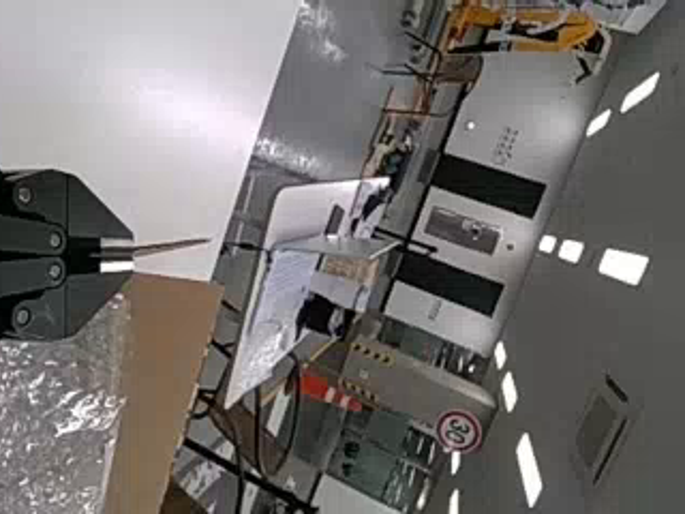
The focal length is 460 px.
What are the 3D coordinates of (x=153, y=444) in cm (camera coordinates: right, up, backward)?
(-13.1, -13.0, -31.2)

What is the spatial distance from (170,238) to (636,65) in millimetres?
9076

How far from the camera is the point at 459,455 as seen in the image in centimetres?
929.7

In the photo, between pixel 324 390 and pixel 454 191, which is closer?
pixel 324 390

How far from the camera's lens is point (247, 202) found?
2.34 metres

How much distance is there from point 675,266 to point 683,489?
1.81 meters

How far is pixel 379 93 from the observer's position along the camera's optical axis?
4.16m

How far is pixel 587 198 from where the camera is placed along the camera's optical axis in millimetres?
7417

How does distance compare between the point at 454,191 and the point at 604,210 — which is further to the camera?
the point at 454,191

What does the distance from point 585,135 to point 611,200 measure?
3748 millimetres

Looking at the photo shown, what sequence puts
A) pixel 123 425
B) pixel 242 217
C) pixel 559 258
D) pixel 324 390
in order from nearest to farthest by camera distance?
pixel 123 425, pixel 242 217, pixel 324 390, pixel 559 258

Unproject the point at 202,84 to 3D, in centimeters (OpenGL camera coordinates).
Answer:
(-14.1, 17.3, -45.5)

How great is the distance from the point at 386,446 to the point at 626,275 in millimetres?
7472

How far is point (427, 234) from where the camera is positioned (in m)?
10.27

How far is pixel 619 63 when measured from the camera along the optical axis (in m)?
8.97

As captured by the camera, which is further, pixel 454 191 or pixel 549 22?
pixel 454 191

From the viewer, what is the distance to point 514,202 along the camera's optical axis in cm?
978.4

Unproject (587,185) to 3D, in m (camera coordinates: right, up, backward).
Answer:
(4.003, 1.179, -7.753)

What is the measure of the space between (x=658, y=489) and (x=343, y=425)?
28.098 ft

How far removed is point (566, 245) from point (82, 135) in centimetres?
814.9

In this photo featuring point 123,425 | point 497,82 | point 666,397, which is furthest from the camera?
point 497,82

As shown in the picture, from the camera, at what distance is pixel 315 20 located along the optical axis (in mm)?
2541

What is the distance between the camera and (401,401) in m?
8.04
